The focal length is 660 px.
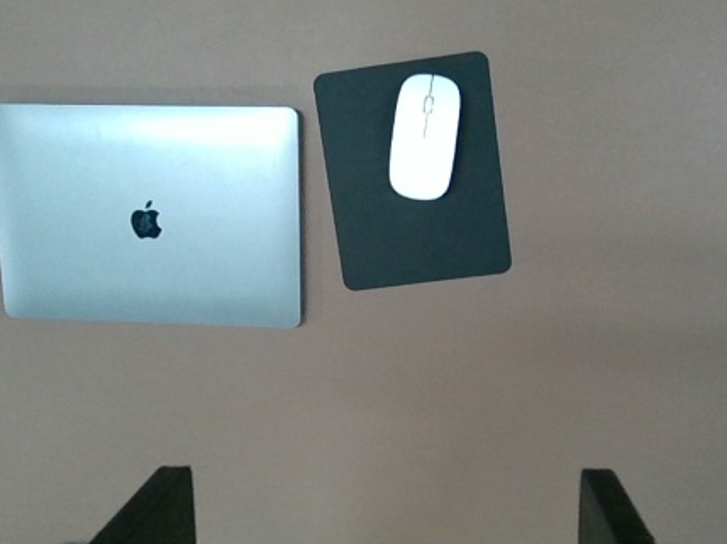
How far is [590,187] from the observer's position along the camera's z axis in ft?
1.955

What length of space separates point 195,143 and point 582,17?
376mm

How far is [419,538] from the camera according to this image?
68.7 centimetres

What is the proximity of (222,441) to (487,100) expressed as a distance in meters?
0.433

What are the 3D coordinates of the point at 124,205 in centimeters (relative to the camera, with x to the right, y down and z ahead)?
(-23.0, -6.5, 65.9)

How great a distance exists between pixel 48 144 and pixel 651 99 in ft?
1.878

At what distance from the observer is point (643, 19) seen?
561 mm

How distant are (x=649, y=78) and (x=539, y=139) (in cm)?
11.3

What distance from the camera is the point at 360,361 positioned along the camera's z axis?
66.0 centimetres

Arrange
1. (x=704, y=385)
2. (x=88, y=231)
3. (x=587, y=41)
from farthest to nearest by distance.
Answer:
(x=88, y=231), (x=704, y=385), (x=587, y=41)

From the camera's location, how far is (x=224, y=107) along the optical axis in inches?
24.66

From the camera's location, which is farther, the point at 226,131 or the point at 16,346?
the point at 16,346

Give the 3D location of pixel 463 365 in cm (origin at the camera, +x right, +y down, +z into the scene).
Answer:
(10.0, 9.2, 64.5)

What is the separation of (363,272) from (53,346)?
13.01 inches

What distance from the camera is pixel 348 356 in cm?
66.0

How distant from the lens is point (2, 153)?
2.188ft

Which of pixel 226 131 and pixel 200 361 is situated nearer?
pixel 226 131

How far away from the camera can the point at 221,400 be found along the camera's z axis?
0.688m

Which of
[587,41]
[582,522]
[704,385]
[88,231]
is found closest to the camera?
[582,522]

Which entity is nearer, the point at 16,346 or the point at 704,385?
the point at 704,385

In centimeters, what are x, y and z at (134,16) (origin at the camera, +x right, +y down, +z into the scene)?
(-21.2, -24.0, 62.7)

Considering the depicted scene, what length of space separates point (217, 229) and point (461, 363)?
271mm

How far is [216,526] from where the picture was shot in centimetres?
71.6
